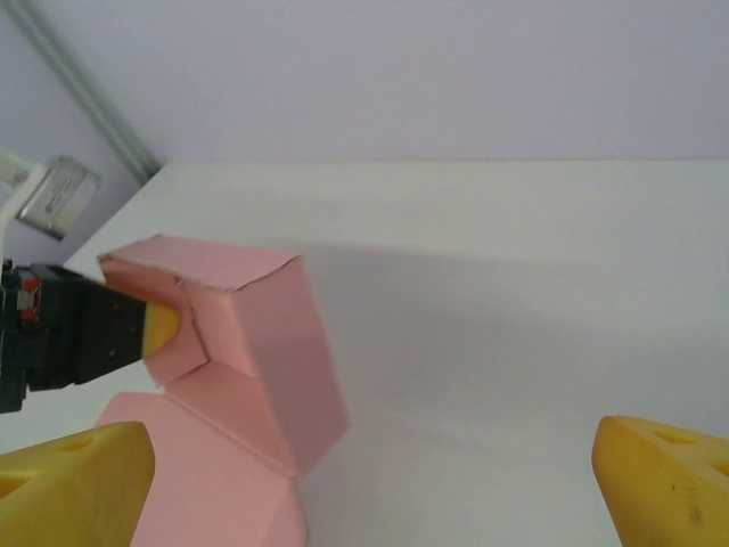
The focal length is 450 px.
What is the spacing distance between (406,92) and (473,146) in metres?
0.102

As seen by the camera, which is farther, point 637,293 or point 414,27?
point 414,27

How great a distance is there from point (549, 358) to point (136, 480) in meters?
0.327

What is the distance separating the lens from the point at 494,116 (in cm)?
49.3

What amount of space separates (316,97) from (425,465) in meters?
0.451

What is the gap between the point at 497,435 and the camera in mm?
323

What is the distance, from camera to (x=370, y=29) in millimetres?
472

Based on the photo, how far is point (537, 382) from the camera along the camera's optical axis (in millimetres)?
342

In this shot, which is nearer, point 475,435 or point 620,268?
point 475,435

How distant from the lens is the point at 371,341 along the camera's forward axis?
0.411 m

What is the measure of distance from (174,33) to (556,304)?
56.6 cm

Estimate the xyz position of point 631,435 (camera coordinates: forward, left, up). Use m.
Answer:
(0.082, -0.049, -0.031)

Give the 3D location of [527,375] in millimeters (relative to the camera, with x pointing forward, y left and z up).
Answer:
(348, -126, -81)

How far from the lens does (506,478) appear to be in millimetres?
301

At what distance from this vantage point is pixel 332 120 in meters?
0.583

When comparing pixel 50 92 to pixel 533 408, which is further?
pixel 50 92

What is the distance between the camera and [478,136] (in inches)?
20.49

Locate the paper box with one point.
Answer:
(264, 362)
